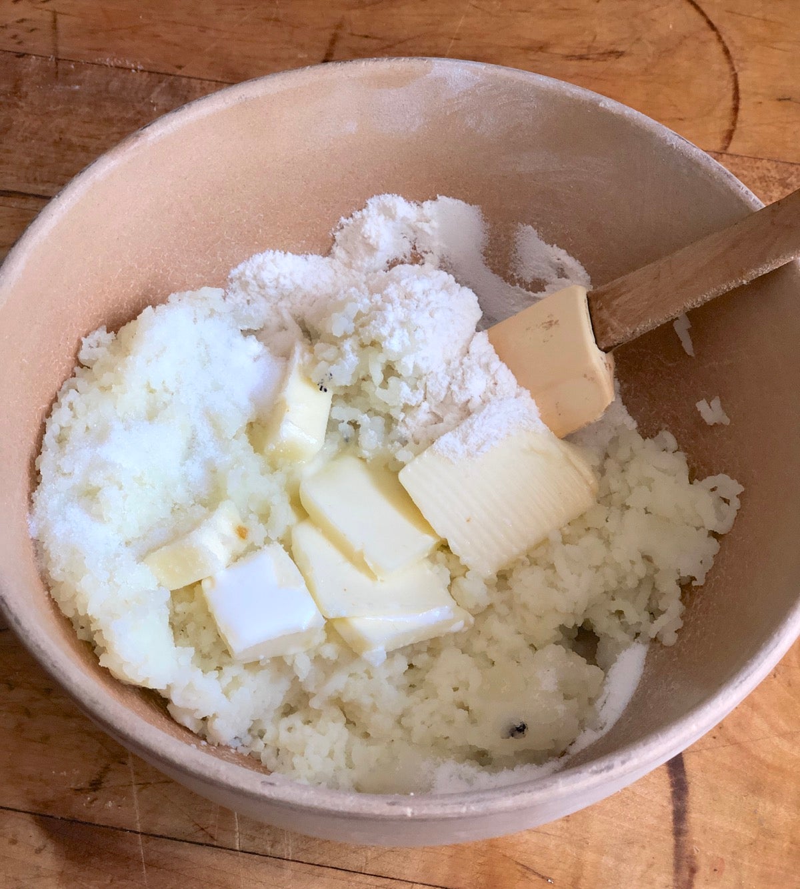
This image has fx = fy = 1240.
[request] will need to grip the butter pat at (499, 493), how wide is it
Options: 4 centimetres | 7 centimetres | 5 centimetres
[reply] 5 centimetres
